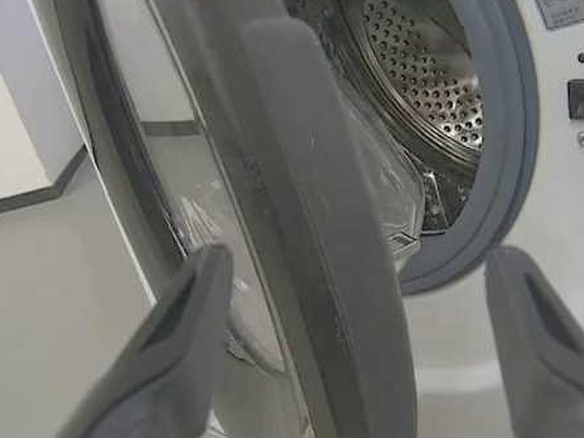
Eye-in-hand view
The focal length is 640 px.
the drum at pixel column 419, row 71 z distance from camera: 70 cm
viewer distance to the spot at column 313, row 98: 16 cm
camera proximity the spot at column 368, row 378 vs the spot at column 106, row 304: the spot at column 368, row 378
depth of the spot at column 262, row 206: 16 cm
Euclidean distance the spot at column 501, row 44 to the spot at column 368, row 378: 21 cm
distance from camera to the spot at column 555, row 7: 29 cm
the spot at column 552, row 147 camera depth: 33 cm
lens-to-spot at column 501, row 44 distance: 31 cm
